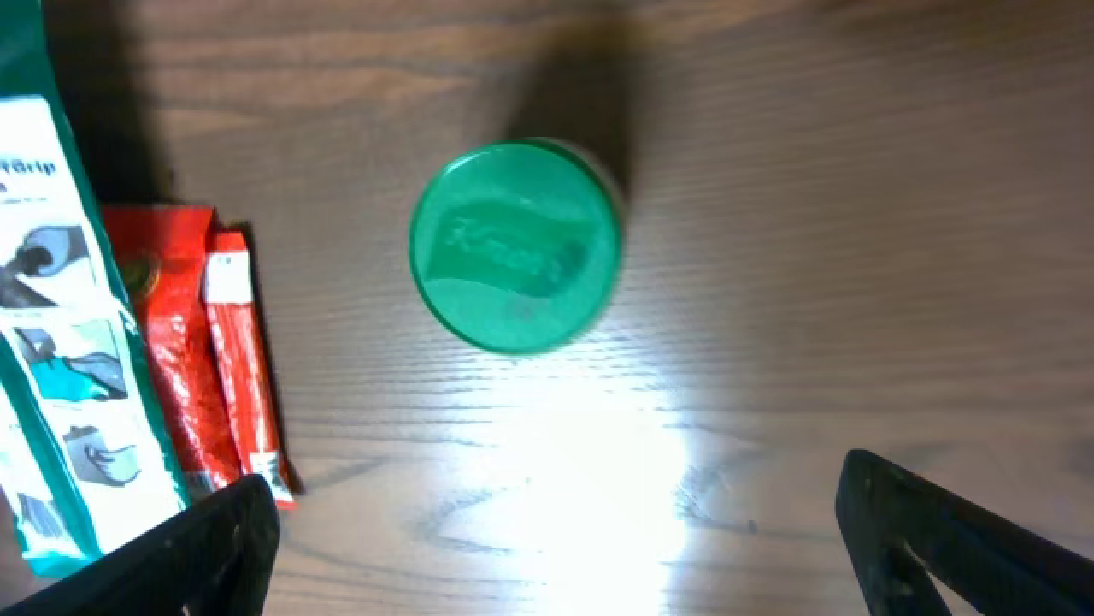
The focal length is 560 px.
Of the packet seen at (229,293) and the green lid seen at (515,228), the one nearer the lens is the green lid.
